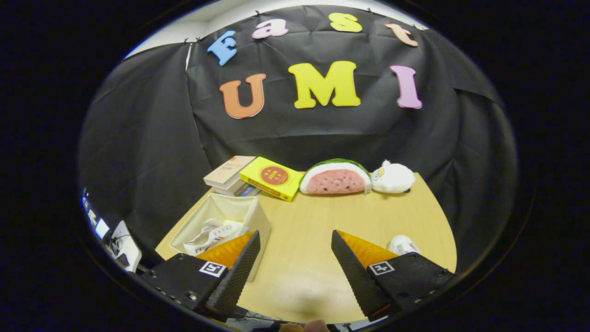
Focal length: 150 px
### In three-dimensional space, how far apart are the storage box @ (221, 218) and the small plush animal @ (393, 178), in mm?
It comes to 689 millimeters.

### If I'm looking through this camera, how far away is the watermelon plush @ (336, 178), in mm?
I'd say 568 millimeters.

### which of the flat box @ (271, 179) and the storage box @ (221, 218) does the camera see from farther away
The flat box is the more distant one.

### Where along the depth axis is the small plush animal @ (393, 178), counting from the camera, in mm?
Looks like 516 millimeters.

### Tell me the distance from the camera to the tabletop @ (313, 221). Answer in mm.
Approximately 485 millimeters.

